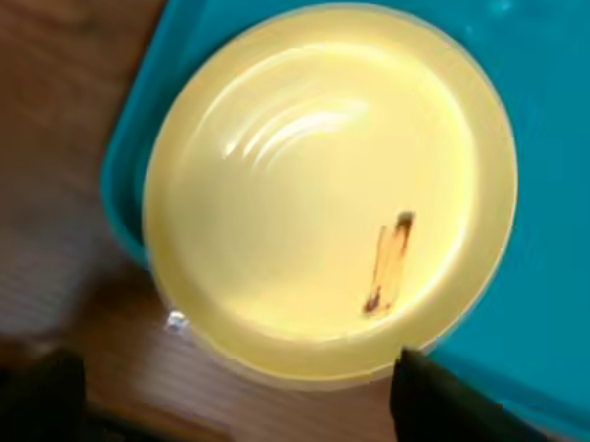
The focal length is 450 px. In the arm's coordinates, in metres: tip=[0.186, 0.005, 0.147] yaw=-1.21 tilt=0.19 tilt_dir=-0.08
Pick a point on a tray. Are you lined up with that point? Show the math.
Tray: at (561, 345)
Where the gripper would land: (216, 202)
Error right in the picture ≈ 0.219 m
Error up in the picture ≈ -0.101 m
Picture right, in the arm's axes = (cos(yaw), sin(yaw)) = (cos(-1.21), sin(-1.21)) = (0.353, -0.936)
Picture up, in the arm's axes = (-sin(yaw), cos(yaw)) = (0.936, 0.353)
Move = error right × picture right + error up × picture up = 0.219 × (0.353, -0.936) + (-0.101) × (0.936, 0.353) = (-0.017, -0.241) m
Goal = tip + move = (0.186, 0.005) + (-0.017, -0.241) = (0.169, -0.236) m
Length of the move = √((-0.017)² + (-0.241)²) = 0.242 m
Lined up (within 0.02 m)? 0.242 ≥ 0.02, so no
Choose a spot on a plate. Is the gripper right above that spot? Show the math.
Plate: at (330, 187)
Where the gripper would land: (216, 202)
Error right in the picture ≈ 0.058 m
Error up in the picture ≈ 0.006 m
Picture right, in the arm's axes = (cos(yaw), sin(yaw)) = (cos(-1.21), sin(-1.21)) = (0.353, -0.936)
Picture up, in the arm's axes = (-sin(yaw), cos(yaw)) = (0.936, 0.353)
Move = error right × picture right + error up × picture up = 0.058 × (0.353, -0.936) + 0.006 × (0.936, 0.353) = (0.026, -0.052) m
Goal = tip + move = (0.186, 0.005) + (0.026, -0.052) = (0.212, -0.047) m
Length of the move = √(0.026² + (-0.052)²) = 0.058 m
Lined up (within 0.02 m)? 0.058 ≥ 0.02, so no
